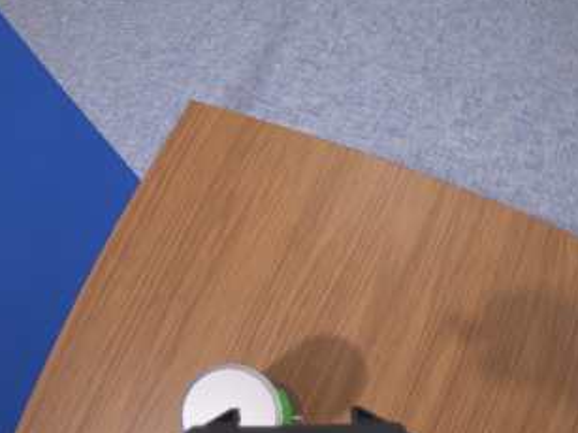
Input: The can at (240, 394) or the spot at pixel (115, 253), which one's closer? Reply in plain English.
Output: The nearer to the camera, of the spot at pixel (115, 253) and the can at (240, 394), is the can at (240, 394).
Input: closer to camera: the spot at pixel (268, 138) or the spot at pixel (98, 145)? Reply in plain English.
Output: In this photo, of the spot at pixel (268, 138) and the spot at pixel (98, 145), the one closer to the camera is the spot at pixel (268, 138).
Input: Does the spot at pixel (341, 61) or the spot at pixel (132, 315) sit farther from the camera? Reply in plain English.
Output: Out of the spot at pixel (341, 61) and the spot at pixel (132, 315), the one further from the camera is the spot at pixel (341, 61).
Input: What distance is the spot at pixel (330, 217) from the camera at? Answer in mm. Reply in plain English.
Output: The camera's distance to the spot at pixel (330, 217) comes out to 448 mm.
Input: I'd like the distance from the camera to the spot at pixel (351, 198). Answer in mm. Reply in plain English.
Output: The camera sees the spot at pixel (351, 198) at a depth of 453 mm.
